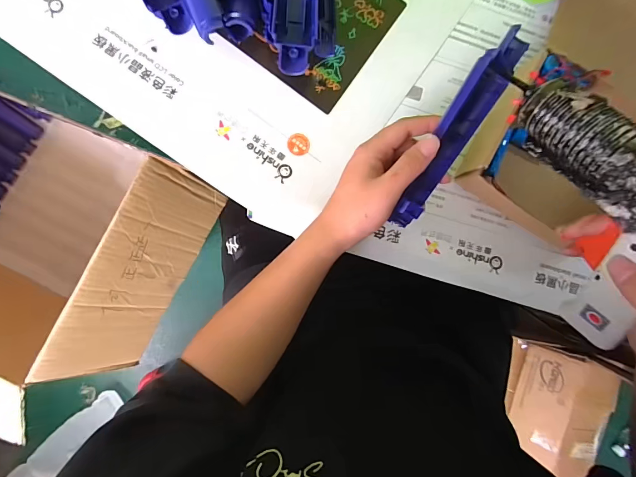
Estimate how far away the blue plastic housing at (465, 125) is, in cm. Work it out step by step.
Endpoints: (520, 25), (390, 221)
True size ≈ 19.3 cm
Apparent size = √((520 − 390)² + (221 − 25)²) = 235 px
Focal length ≈ 350 px
Depth = focal length × true size ÷ apparent size = 350 × 19.3 ÷ 235 = 28.7 cm
